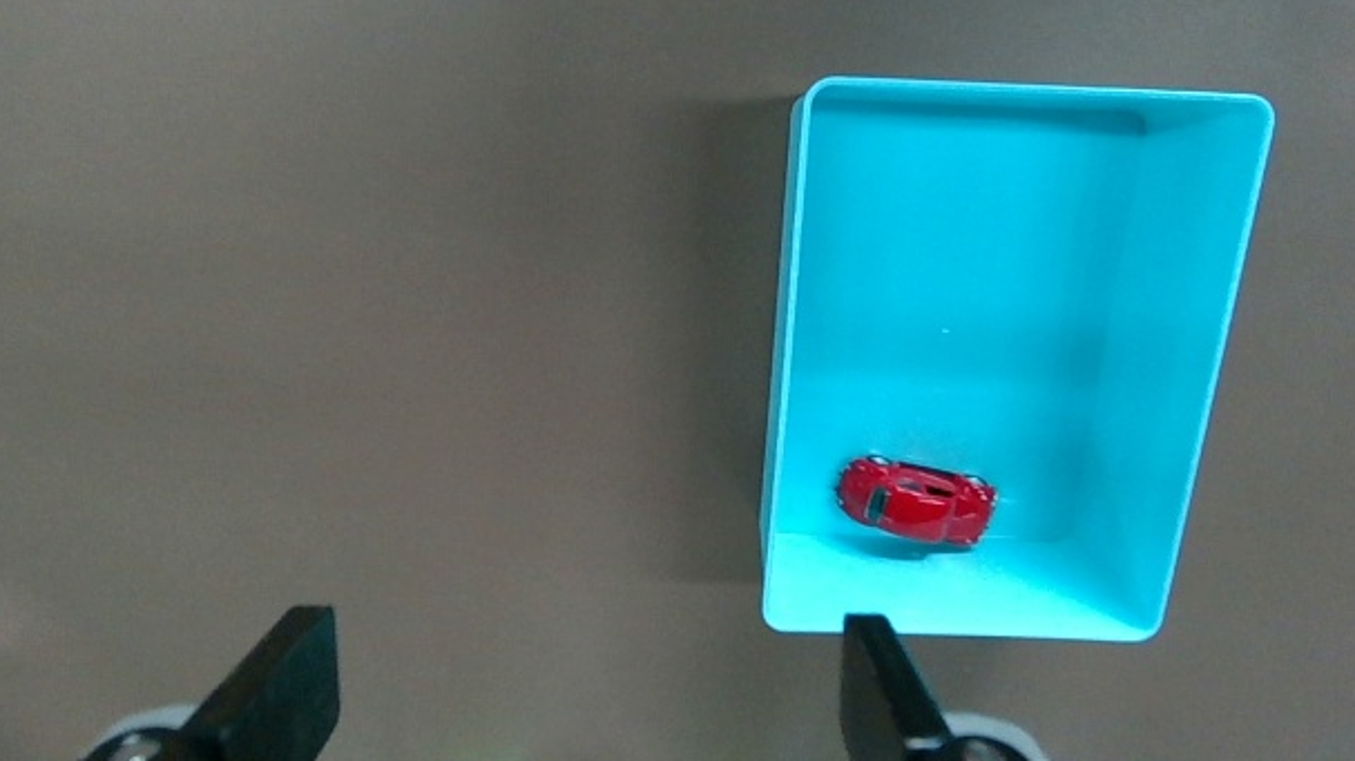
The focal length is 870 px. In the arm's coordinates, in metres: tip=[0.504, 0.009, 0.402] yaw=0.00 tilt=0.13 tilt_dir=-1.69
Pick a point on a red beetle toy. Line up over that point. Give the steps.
Red beetle toy: pixel (918, 503)
Going straight down, the gripper lands at: (638, 262)
Gap right in the picture ≈ 0.176 m
Gap up in the picture ≈ -0.151 m
Picture right, in the arm's axes = (cos(yaw), sin(yaw)) = (cos(0.00), sin(0.00)) = (1.000, 0.000)
Picture up, in the arm's axes = (-sin(yaw), cos(yaw)) = (0.000, 1.000)
Move = gap right · picture right + gap up · picture up = 0.176 · (1.000, 0.000) + (-0.151) · (0.000, 1.000) = (0.176, -0.151) m
Target = tip + move = (0.504, 0.009) + (0.176, -0.151) = (0.680, -0.142) m
Length of the move = √(0.176² + (-0.151)²) = 0.232 m
Already lined up (within 0.02 m)? 0.232 ≥ 0.02, so no
